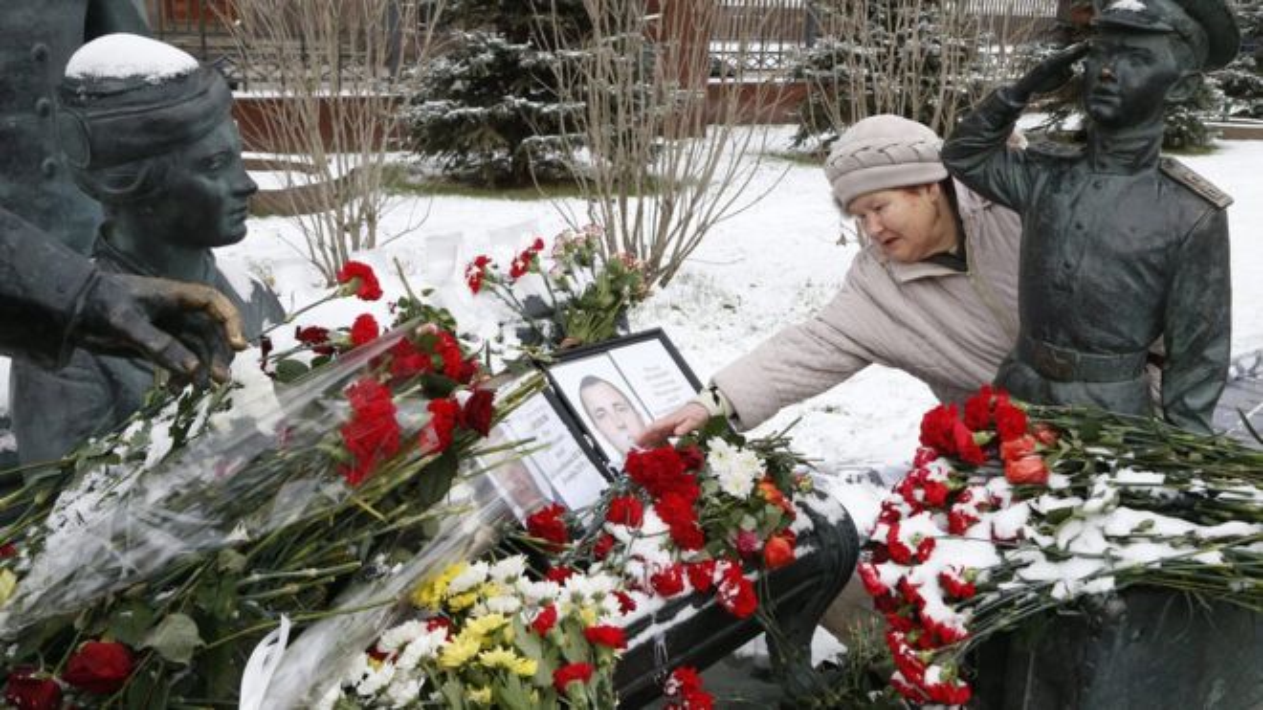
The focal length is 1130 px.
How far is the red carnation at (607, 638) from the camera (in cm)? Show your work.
Edge pixels: (583, 632), (627, 640)
Physical span ≈ 7.2 cm
Span in the image = √((627 − 583)² + (640 − 632)²) = 45 px
Depth = focal length × physical span / span in the image = 1130 × 7.2 / 45 = 180.8 cm
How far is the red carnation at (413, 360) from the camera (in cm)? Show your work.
Edge pixels: (389, 362), (432, 362)
Physical span ≈ 6.6 cm
Span in the image = 432 − 389 = 43 px
Depth = focal length × physical span / span in the image = 1130 × 6.6 / 43 = 173.4 cm
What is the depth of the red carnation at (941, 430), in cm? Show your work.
Edge pixels: (939, 404), (939, 454)
Physical span ≈ 10.2 cm
Span in the image = 454 − 404 = 50 px
Depth = focal length × physical span / span in the image = 1130 × 10.2 / 50 = 230.5 cm
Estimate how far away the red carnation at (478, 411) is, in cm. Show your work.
Edge pixels: (481, 387), (481, 435)
Physical span ≈ 7.1 cm
Span in the image = 435 − 387 = 48 px
Depth = focal length × physical span / span in the image = 1130 × 7.1 / 48 = 167.1 cm
